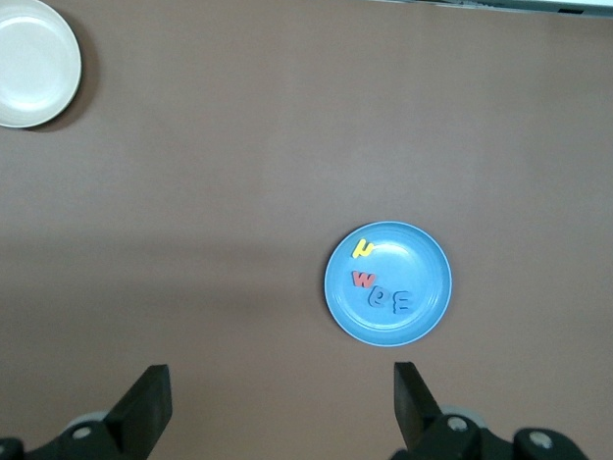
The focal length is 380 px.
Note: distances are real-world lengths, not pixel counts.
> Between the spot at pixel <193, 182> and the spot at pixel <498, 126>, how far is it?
49.7 centimetres
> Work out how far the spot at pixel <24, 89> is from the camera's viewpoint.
60.9 centimetres
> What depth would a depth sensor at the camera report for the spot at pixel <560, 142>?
60.0 centimetres
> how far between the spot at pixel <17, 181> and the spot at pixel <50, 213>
7.4 centimetres
